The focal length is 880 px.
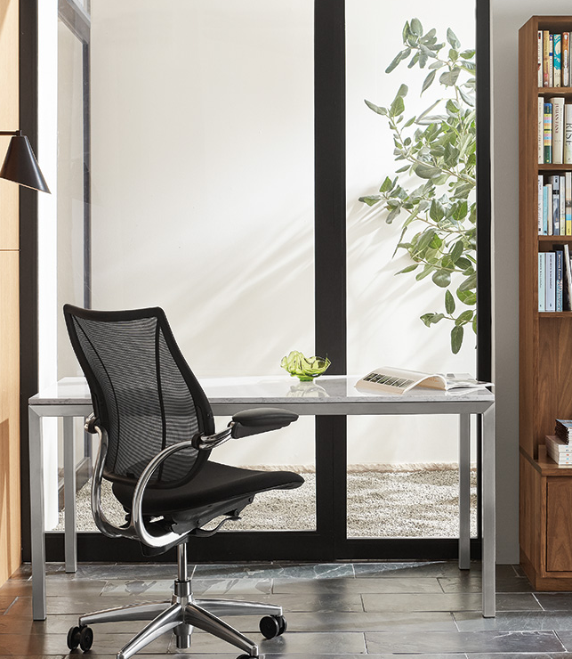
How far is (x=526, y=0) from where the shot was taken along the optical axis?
369 cm

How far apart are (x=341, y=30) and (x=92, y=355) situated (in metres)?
1.89

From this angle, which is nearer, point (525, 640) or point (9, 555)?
point (525, 640)

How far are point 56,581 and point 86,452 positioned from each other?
55 centimetres

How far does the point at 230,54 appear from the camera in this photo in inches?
148

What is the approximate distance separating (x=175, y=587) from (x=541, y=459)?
5.12ft

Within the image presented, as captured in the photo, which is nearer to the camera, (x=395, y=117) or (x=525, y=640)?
(x=525, y=640)

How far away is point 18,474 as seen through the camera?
383cm

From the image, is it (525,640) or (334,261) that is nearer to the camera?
(525,640)

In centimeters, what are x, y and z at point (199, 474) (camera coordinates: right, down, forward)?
(-29, 49, 299)

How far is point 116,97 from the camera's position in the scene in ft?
12.4

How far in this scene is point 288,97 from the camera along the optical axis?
3.80 meters

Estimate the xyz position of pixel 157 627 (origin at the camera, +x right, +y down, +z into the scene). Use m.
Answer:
(-0.41, 0.95, 2.84)

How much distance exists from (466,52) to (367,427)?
1695 mm

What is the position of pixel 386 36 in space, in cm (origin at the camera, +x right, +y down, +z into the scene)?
(44, -127, 376)

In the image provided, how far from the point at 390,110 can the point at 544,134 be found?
0.67 metres

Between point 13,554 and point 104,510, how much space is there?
0.42 metres

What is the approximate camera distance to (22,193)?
382 cm

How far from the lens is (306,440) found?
390 centimetres

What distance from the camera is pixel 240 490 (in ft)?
9.07

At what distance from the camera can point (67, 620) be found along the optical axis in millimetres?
3273
